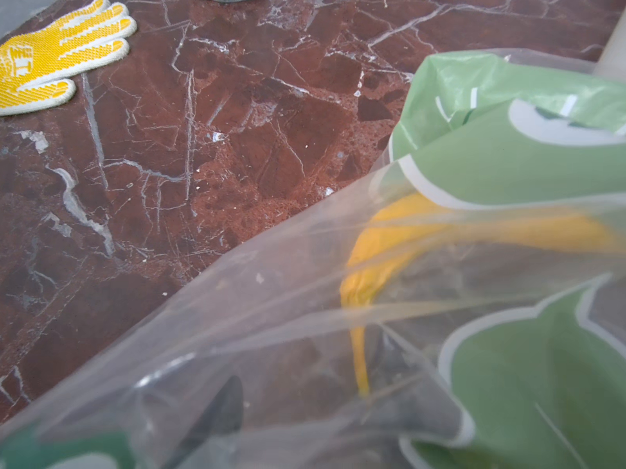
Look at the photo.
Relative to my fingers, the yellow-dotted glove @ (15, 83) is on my left.
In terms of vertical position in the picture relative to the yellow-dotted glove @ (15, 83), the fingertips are further down.
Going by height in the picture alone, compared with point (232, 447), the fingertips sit higher.
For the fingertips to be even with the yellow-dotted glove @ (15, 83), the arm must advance 10 in.
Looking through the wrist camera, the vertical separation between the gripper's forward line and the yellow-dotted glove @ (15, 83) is 4 in up.
